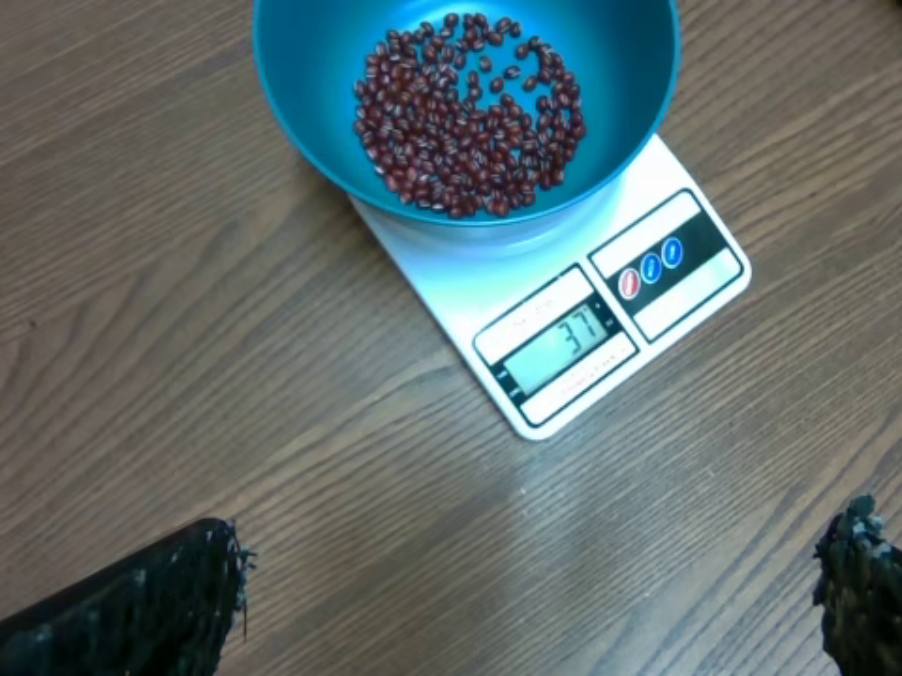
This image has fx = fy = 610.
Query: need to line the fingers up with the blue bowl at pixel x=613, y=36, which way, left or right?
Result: right
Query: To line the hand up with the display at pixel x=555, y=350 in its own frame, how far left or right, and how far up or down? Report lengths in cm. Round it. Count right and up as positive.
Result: [1, -7]
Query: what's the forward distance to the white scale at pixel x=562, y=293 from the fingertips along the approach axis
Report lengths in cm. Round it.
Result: 21
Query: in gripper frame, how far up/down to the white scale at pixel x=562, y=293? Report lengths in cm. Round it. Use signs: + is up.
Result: -4
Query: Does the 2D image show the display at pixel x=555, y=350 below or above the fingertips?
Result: above
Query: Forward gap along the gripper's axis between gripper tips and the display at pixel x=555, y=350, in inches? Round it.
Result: 8
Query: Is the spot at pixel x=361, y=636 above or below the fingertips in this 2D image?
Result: below
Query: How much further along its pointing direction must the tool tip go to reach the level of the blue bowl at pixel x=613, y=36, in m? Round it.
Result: 0.25
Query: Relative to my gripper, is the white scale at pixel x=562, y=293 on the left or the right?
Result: right
